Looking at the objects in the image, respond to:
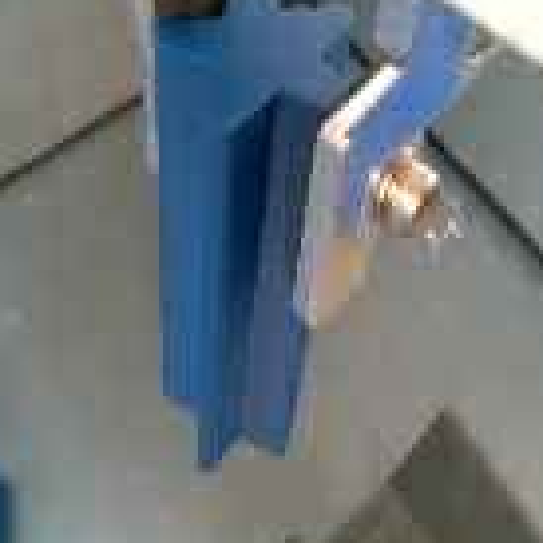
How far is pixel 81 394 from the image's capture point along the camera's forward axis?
32.6 centimetres

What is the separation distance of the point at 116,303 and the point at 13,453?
85 mm

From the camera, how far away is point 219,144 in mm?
119

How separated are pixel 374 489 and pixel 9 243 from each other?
23.7cm

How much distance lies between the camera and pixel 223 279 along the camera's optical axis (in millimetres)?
139

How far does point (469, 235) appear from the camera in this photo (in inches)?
15.58

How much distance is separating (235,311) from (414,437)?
0.209 metres

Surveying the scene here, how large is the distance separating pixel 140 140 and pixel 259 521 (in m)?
0.206

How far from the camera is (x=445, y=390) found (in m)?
0.347

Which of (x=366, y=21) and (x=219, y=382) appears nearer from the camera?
(x=219, y=382)

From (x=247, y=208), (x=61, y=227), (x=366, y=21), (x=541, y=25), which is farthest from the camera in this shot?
(x=366, y=21)

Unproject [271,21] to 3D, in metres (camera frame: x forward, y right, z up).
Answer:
(0.138, 0.000, 0.040)

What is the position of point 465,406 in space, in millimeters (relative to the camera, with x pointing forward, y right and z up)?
(344, 104, -55)

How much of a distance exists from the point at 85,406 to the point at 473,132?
26.5 cm

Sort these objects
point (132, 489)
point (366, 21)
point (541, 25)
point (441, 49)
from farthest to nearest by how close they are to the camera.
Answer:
1. point (366, 21)
2. point (132, 489)
3. point (441, 49)
4. point (541, 25)

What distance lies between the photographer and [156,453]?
1.034ft

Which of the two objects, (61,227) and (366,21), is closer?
(61,227)

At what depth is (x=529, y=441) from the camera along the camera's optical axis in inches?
13.28

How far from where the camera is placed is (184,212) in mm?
144

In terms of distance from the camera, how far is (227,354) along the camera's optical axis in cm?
15.7

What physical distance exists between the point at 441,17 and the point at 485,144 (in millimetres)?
324

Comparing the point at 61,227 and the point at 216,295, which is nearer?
the point at 216,295

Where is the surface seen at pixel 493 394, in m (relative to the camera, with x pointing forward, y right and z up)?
(0.348, 0.120, -0.051)
